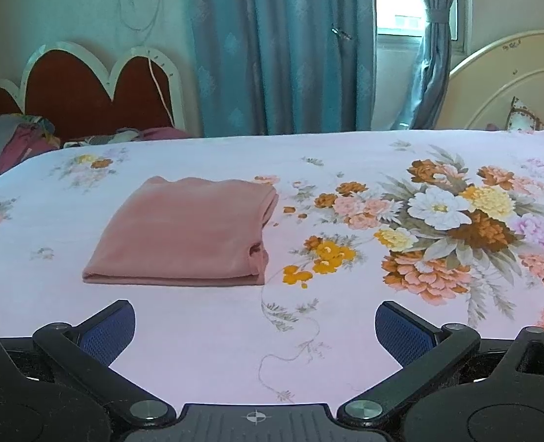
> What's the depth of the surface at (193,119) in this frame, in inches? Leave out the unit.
71.5
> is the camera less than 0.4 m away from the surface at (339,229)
no
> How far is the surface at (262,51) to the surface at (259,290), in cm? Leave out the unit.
141.2
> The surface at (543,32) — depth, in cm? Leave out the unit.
131.9
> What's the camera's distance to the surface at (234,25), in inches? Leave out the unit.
59.0
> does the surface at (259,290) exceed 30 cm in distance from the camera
yes
